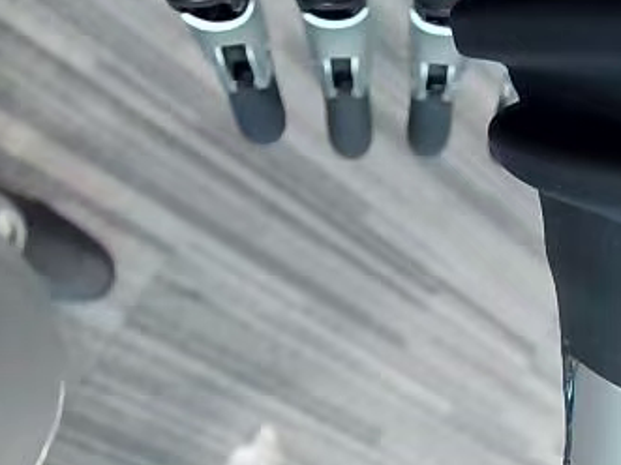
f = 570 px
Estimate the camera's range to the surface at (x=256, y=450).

61.1 cm.

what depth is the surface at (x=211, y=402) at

59.4 cm.

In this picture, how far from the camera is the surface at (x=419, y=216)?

64.4 cm.

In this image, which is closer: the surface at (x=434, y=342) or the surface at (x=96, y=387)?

The surface at (x=96, y=387).

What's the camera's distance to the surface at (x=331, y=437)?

63.3 cm.

